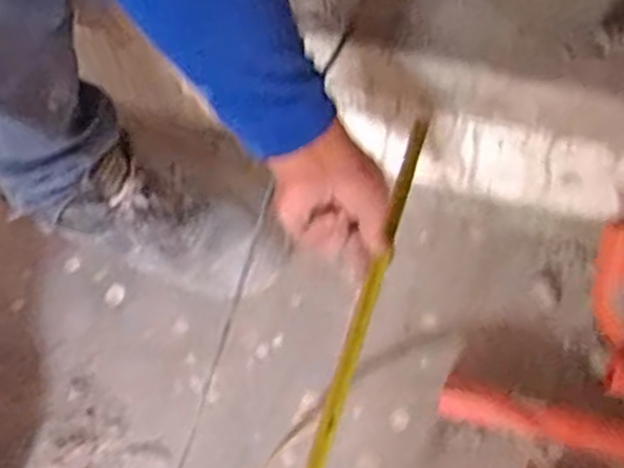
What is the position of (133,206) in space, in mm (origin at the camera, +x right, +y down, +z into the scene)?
(-173, -27, 748)

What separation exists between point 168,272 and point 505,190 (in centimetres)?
35.4

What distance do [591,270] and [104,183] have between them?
49.0 cm

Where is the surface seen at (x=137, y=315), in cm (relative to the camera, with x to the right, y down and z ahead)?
(-17.7, 8.3, 78.6)

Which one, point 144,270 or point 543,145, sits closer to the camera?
point 543,145

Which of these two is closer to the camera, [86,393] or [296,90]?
[296,90]

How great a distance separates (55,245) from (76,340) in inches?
4.24

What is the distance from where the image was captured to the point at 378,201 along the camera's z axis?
603 millimetres

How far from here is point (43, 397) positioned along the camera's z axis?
0.77 meters

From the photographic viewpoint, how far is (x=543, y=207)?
80.1cm

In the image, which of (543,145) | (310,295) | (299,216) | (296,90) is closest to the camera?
(296,90)

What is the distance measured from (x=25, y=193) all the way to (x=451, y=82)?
0.41 metres

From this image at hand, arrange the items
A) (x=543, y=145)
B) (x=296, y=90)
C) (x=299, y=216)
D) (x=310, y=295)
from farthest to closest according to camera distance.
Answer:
(x=310, y=295) → (x=543, y=145) → (x=299, y=216) → (x=296, y=90)

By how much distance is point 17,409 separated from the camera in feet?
2.51

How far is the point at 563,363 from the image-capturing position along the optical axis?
2.437 feet

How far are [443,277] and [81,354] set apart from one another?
0.38m

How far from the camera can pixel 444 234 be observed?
81.6cm

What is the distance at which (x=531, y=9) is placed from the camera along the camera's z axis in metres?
0.67

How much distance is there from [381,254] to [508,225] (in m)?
0.23

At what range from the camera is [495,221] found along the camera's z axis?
813 mm

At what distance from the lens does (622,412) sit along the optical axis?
27.89 inches

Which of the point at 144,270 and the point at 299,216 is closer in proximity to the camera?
the point at 299,216

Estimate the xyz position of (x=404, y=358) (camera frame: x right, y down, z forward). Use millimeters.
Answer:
(91, 122, 753)
